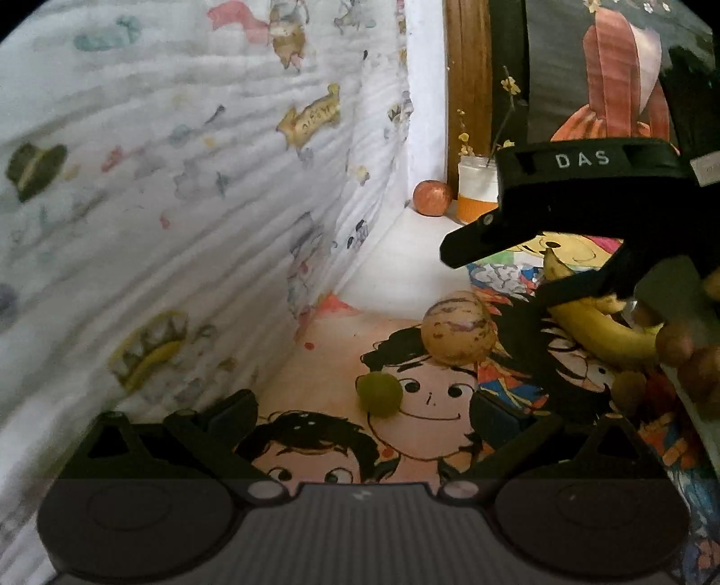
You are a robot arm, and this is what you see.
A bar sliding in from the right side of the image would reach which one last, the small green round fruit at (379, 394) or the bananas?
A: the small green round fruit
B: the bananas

A

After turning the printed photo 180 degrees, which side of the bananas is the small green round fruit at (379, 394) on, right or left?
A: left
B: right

B

